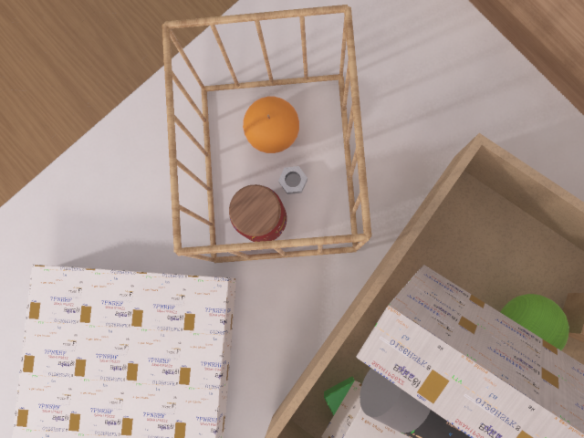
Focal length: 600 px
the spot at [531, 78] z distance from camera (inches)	30.5
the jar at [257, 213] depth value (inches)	26.5
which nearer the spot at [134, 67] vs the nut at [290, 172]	nut at [290, 172]
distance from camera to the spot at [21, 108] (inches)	60.4
